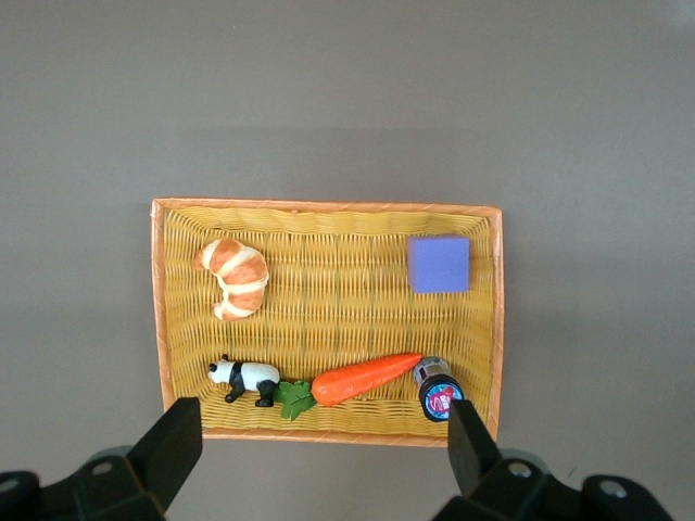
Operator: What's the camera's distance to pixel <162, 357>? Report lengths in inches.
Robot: around 19.2 inches
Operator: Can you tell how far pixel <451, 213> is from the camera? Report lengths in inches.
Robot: around 18.5 inches
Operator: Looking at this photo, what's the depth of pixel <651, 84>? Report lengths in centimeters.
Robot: around 51.3 centimeters
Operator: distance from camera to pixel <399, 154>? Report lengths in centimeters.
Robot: around 52.5 centimeters
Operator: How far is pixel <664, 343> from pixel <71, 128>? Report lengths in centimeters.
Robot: around 81.1 centimeters
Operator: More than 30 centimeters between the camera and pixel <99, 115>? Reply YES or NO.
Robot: YES
